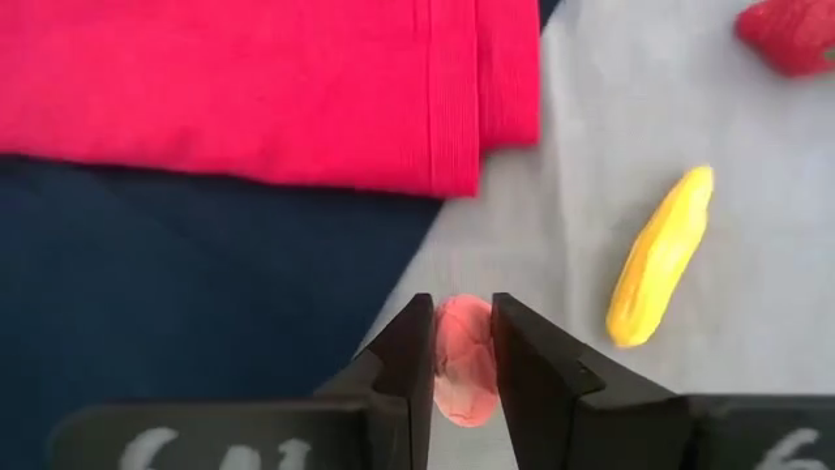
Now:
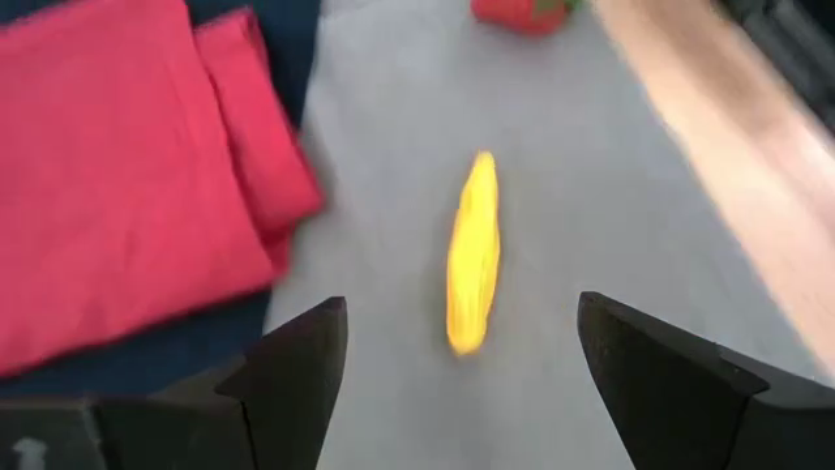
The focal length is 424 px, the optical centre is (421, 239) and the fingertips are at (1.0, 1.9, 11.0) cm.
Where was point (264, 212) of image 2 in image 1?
[484, 125]
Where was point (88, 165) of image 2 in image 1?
out of view
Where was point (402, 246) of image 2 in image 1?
[588, 217]
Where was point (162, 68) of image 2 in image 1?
out of view
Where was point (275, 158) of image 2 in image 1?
[518, 79]
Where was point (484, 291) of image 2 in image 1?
[666, 298]
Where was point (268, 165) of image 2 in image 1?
[506, 81]
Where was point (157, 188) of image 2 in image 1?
[373, 51]
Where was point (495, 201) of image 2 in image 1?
[706, 215]
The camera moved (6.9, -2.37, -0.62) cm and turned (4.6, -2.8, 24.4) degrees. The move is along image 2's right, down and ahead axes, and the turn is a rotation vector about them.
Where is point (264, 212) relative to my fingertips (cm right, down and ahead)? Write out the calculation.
Same point in image 1: (484, 125)
Lens distortion: small
Without the rotation = (484, 125) rotated by (-4.6, 2.8, -24.4) degrees = (458, 140)
Parallax in x = 458 - 264 = 194 px
Pixels from centre = 458 - 421 = 37 px
Depth = (focal length × move right - pixels from centre × move ahead) / parallax = (424 × 6.9 - 37 × (-0.62)) / 194 = (2925.6 - (-22.94)) / 194 = 2948.54 / 194 = 15.2 cm
Right of the camera = (x - centre x) × depth / focal length = (264 - 421) × 15.2 / 424 = -5.6 cm
Down from the camera = (y - centre y) × depth / focal length = (212 - 239) × 15.2 / 424 = -1.0 cm
Offset = (right, down, depth) - fingertips = (-5.6, -1.0, 15.2) - (1.0, 1.9, 11.0) = (-6.6, -2.9, 4.2) cm
Between the fingers? no
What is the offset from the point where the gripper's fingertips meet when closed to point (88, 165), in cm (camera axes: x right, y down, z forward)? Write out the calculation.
Same point in image 1: out of view, so can't triangulate
Depth by eye ≈ 16.8 cm
Right of the camera ≈ -13.4 cm
Down from the camera ≈ -3.0 cm
Offset = (right, down, depth) - fingertips = (-13.4, -3.0, 16.8) - (1.0, 1.9, 11.0) = (-14.4, -4.9, 5.8) cm
Between the fingers? no
